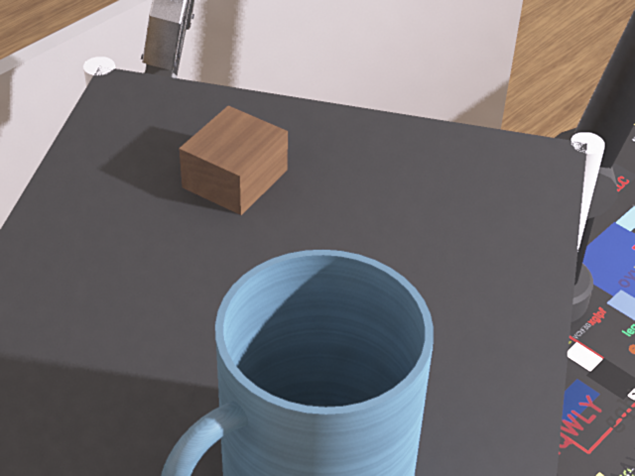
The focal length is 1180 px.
The distance between the lens and the block at (233, 160) is 24.1 inches.
Comparing how far the spot at pixel (487, 261) and the spot at pixel (586, 226) are from the camera, the farther is the spot at pixel (586, 226).
The spot at pixel (546, 426) lies at roughly 20.9 inches from the camera.
Looking through the camera, the spot at pixel (341, 434) is about 16.5 inches away.
The spot at pixel (405, 462) has a depth from the camera of 18.0 inches.
